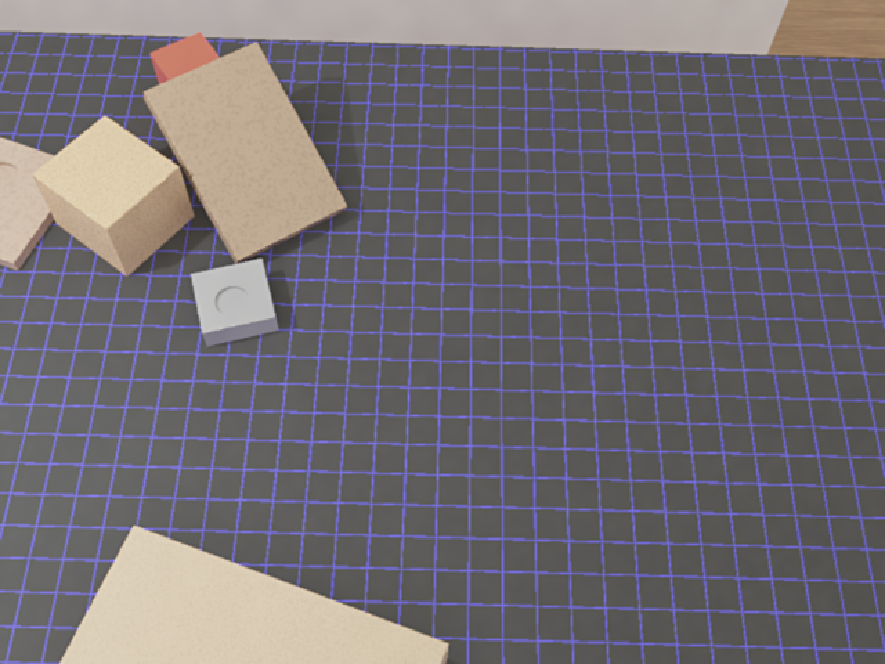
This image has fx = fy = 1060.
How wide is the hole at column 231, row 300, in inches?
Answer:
1.1 in.
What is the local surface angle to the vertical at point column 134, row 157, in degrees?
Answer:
90 deg.
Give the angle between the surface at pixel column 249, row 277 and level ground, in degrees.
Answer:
0 deg.
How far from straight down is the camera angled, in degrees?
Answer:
30 deg.
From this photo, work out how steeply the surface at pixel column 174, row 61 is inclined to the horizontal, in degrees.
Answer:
0 deg.
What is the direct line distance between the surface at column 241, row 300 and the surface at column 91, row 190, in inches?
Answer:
6.0 in.
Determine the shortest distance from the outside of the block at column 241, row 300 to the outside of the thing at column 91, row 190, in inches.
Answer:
2.1 in.
